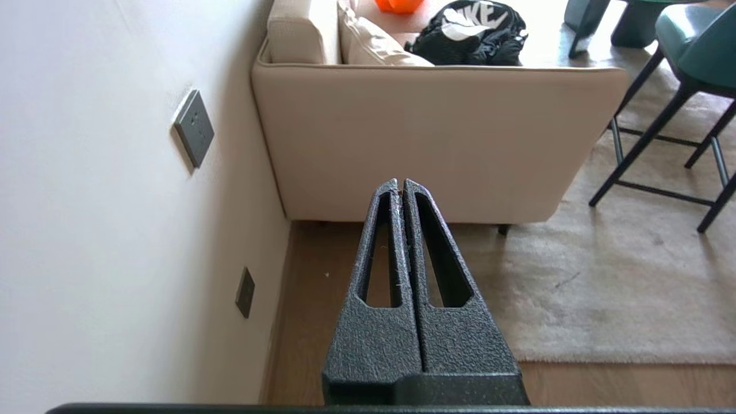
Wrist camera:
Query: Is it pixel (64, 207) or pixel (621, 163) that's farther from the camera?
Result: pixel (621, 163)
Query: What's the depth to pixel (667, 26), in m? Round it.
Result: 1.15 meters
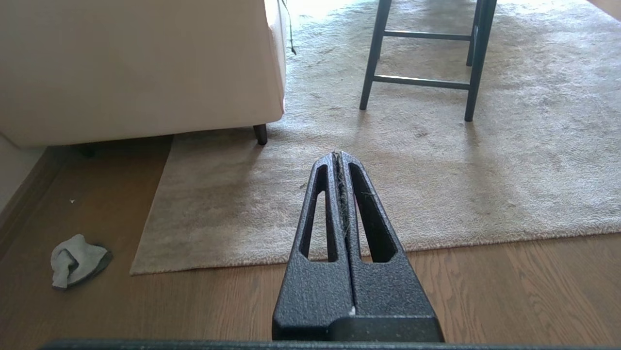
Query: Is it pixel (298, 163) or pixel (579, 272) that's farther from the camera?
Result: pixel (298, 163)
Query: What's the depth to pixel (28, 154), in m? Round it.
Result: 1.01 meters
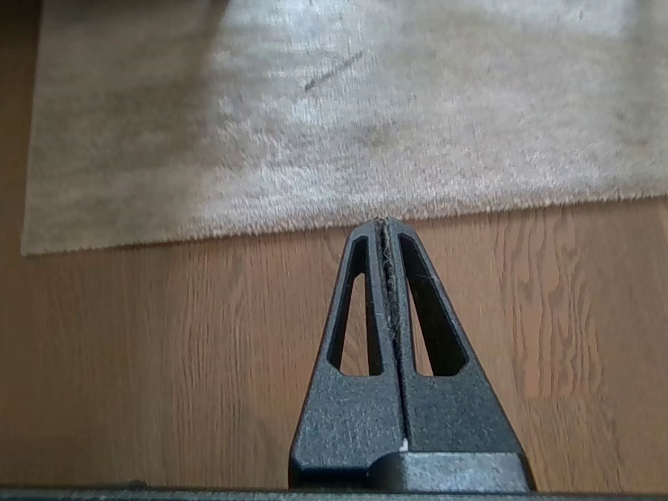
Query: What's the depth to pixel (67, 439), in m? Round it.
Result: 0.65 meters
